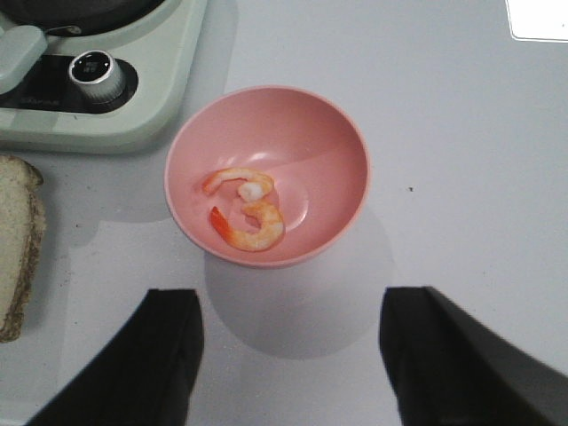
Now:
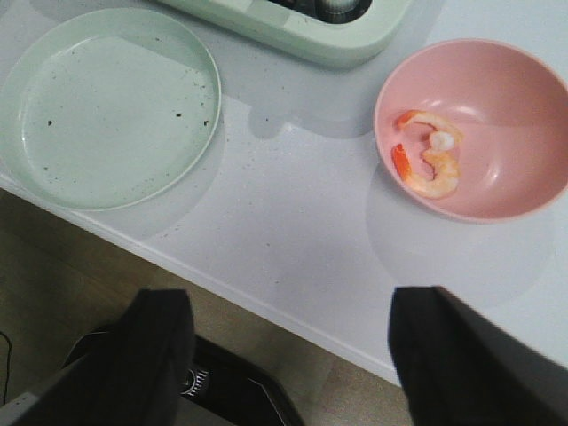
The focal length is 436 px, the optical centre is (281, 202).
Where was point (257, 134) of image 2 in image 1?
[71, 243]
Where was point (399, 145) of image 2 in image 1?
[214, 209]
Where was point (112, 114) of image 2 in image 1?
out of view
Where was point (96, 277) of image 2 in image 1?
out of view
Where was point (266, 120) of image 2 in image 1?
[78, 225]
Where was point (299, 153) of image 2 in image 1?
[121, 248]
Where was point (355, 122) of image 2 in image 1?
hidden
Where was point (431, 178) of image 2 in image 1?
[257, 230]
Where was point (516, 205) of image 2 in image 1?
[333, 230]
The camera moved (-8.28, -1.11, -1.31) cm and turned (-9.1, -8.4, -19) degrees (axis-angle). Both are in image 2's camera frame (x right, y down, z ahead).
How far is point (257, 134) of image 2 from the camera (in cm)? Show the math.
In image 1: (71, 243)
Lens distortion: small
Corrected for the turn = (71, 243) rotated by (9.1, 8.4, 19) degrees = (152, 117)
Disparity in x = 152 − 257 = -105 px
Pixels from centre = 152 − 281 = -129 px
Depth = (focal length × move right − pixels from centre × move ahead) ÷ disparity = (436 × (-8.28) − (-129) × (-1.31)) ÷ (-105) = (-3610.08 − 168.99) ÷ (-105) = -3779.07 ÷ (-105) = 36.0 cm
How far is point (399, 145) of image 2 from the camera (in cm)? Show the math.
In image 1: (214, 209)
Lens distortion: small
Corrected for the turn = (214, 209) rotated by (9.1, 8.4, 19) degrees = (290, 129)
Disparity in x = 290 − 399 = -109 px
Pixels from centre = 290 − 281 = 9 px
Depth = (focal length × move right − pixels from centre × move ahead) ÷ disparity = (436 × (-8.28) − 9 × (-1.31)) ÷ (-109) = (-3610.08 − (-11.79)) ÷ (-109) = -3598.29 ÷ (-109) = 33.0 cm
